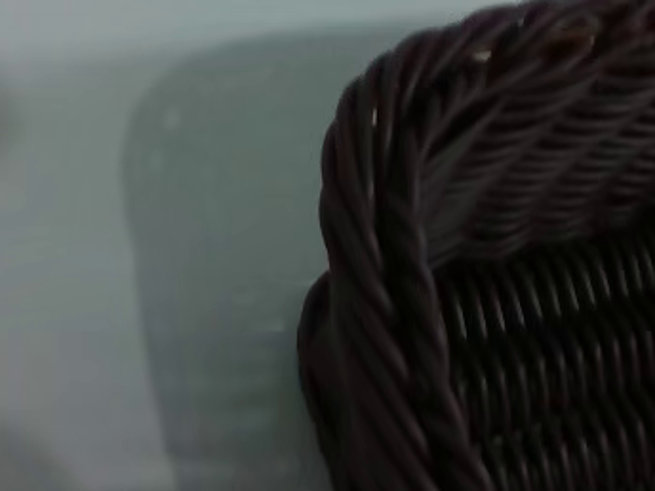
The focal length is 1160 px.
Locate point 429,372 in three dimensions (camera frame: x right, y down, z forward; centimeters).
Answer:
(1.6, 2.0, 19.1)

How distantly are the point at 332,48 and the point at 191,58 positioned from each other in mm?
42

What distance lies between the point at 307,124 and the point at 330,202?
10.9cm

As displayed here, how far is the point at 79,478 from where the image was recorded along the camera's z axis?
0.253m

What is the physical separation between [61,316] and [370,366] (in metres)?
0.097

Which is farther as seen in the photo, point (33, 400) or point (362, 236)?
point (33, 400)

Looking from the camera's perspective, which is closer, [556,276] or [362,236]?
[362,236]

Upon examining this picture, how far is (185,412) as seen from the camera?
26.9cm

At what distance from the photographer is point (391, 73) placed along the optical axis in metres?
0.202

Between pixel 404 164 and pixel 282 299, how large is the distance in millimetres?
97

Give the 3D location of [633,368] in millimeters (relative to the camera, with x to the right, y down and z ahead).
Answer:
(77, 31, 307)

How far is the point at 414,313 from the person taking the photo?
0.634ft

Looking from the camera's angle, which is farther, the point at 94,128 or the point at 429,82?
the point at 94,128

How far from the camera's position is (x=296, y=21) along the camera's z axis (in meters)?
0.312

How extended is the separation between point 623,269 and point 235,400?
111 mm

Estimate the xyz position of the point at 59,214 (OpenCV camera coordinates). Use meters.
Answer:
(-0.063, -0.007, 0.268)

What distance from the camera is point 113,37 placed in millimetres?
286

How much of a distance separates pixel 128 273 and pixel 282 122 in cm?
6.0

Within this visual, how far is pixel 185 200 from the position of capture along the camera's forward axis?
283 mm

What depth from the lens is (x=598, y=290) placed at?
310 mm

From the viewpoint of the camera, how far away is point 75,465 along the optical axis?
0.254 metres
